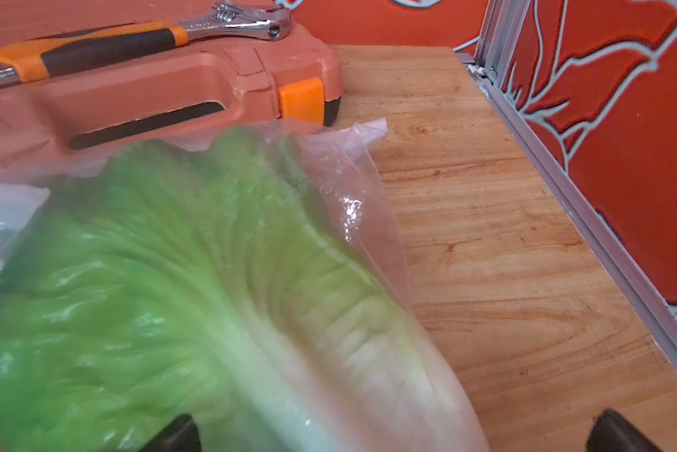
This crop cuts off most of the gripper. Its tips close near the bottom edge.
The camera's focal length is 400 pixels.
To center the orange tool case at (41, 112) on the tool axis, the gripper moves 199 millimeters left and 31 millimeters up.
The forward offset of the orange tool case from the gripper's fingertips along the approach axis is 155 millimeters.
